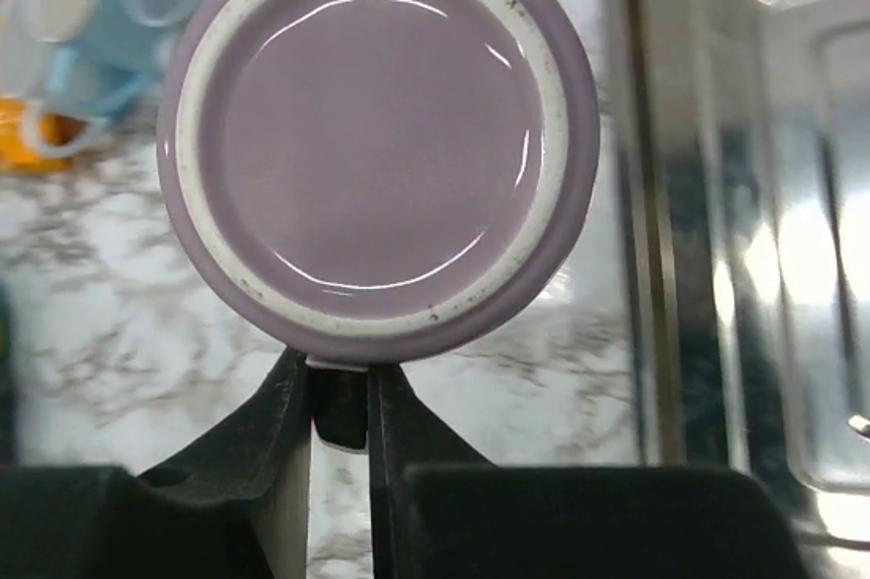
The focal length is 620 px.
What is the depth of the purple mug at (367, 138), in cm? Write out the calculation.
True span ≈ 7.8 cm
Endpoints: (158, 138), (597, 138)
Span in the image = 597 − 158 = 439 px
Distance = focal length × true span / span in the image = 620 × 7.8 / 439 = 11.0 cm
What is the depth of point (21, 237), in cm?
61.4
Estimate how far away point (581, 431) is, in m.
0.32
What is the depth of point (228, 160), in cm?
11.5
